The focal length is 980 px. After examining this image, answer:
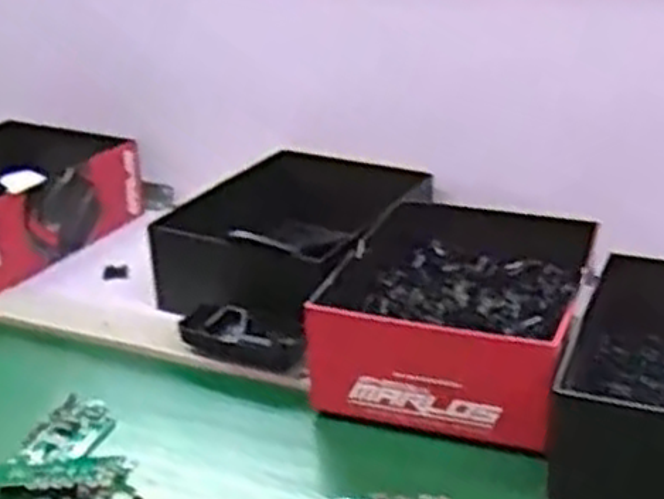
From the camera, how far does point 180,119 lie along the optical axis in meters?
1.448

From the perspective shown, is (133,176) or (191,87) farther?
(191,87)

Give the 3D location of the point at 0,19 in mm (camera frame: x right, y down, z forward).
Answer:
(-445, -310, 1374)

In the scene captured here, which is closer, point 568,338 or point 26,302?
point 568,338

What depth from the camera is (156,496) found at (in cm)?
68.0

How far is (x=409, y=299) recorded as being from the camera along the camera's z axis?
84.6cm

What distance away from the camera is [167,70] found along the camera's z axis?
1427 mm

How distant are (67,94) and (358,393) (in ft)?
2.886

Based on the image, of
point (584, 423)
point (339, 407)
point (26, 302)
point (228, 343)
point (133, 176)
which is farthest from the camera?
point (133, 176)

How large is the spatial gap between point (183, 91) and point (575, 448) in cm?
95.3

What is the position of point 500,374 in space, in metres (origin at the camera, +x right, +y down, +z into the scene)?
(0.119, 0.089, 0.687)

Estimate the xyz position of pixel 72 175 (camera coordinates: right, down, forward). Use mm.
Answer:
(-264, -76, 1030)

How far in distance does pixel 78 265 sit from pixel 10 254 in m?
0.072

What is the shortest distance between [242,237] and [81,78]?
684 mm

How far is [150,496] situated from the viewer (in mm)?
678

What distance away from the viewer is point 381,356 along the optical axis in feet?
2.351

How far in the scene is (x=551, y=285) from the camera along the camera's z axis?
85.8 cm

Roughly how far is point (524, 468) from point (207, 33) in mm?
861

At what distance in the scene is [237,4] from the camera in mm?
1385

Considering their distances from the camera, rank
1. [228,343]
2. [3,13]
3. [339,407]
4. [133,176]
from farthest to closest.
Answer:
[3,13], [133,176], [228,343], [339,407]

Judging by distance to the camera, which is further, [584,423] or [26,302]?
[26,302]

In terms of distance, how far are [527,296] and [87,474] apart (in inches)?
15.39

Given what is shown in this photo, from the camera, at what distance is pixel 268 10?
54.29 inches
